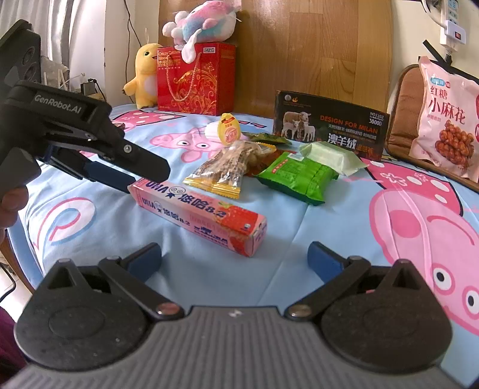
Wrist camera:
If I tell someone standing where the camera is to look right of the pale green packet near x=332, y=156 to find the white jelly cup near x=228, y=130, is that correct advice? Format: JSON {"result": "no"}
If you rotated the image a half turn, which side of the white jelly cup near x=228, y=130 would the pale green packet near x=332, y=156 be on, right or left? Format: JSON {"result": "left"}
